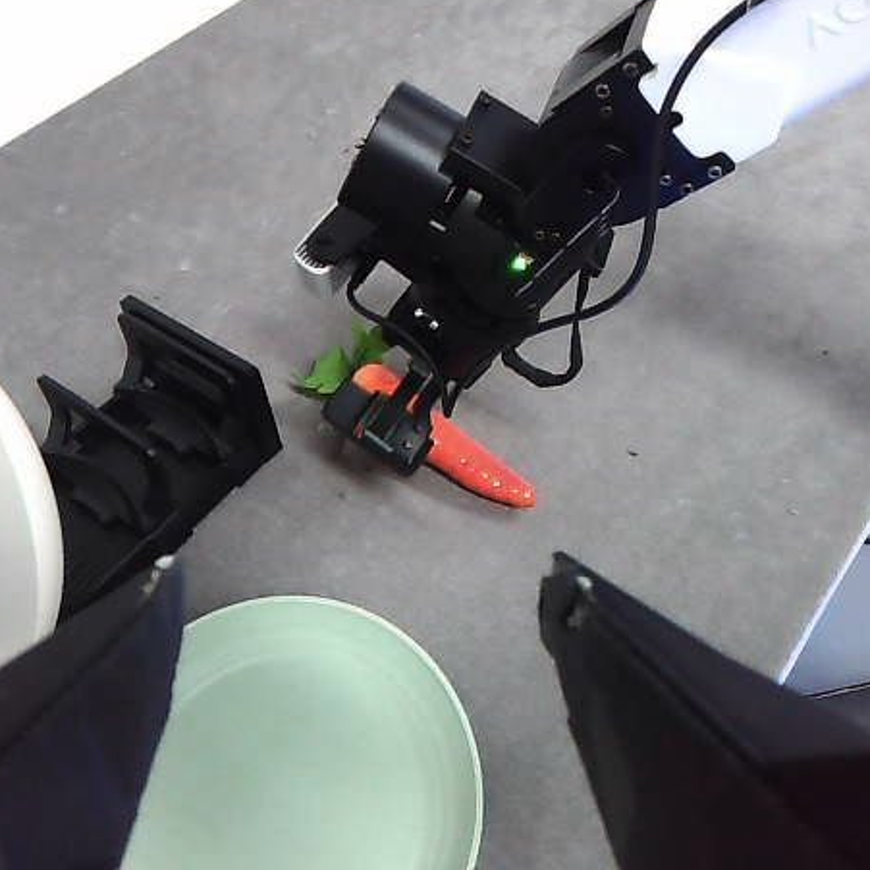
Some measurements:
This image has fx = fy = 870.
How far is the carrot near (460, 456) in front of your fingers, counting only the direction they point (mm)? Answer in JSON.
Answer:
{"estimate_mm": 368}
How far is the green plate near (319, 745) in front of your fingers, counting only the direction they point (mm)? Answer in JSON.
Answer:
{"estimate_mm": 244}
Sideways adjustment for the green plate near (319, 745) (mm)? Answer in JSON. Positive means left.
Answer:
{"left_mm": 23}
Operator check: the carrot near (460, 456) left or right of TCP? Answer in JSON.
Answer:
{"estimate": "right"}
